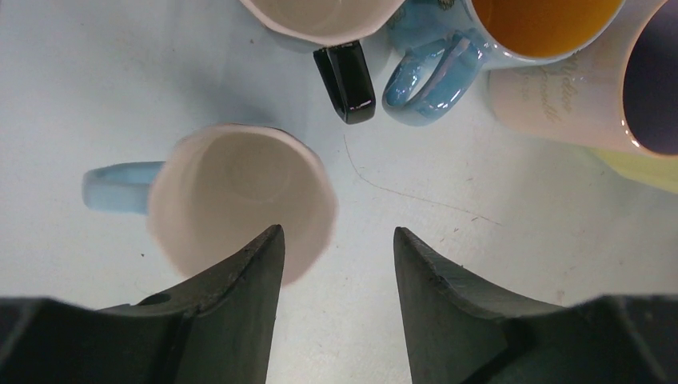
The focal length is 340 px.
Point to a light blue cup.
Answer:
(240, 200)

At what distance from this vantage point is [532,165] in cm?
29.7

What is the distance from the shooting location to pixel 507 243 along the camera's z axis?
317 millimetres

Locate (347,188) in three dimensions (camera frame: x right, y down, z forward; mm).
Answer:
(5, -4, 275)

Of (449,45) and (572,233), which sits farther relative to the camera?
(572,233)

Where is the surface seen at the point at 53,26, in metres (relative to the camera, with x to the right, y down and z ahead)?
(-0.180, -0.105, 0.214)

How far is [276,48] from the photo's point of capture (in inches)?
9.36

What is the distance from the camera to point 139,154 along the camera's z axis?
9.58 inches

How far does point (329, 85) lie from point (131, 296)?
235 millimetres

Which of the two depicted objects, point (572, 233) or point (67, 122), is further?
point (572, 233)

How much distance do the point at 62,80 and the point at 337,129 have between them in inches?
7.27

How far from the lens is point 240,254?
109 millimetres

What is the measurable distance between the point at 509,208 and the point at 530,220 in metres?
0.03

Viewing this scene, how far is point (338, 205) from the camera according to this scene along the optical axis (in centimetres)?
27.8

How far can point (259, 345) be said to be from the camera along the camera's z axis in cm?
10.6

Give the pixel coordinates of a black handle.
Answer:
[344,77]

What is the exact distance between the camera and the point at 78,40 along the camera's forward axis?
0.22 meters

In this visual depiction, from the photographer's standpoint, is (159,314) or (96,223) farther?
(96,223)

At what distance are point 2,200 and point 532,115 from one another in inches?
14.53
